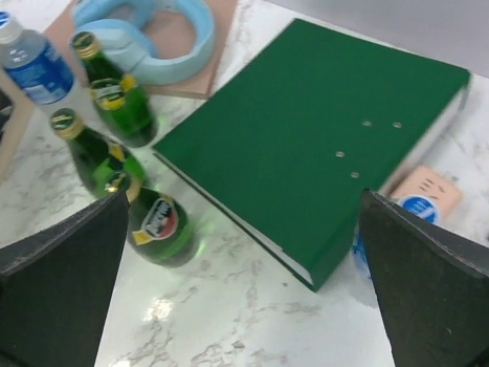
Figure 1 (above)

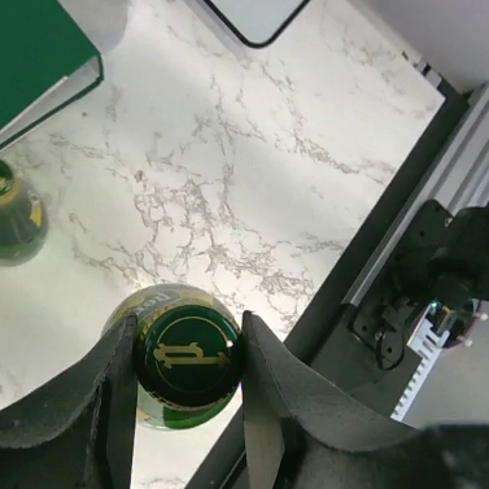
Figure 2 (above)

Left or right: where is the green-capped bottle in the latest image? Left.
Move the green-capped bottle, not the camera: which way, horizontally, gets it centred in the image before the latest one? Right.
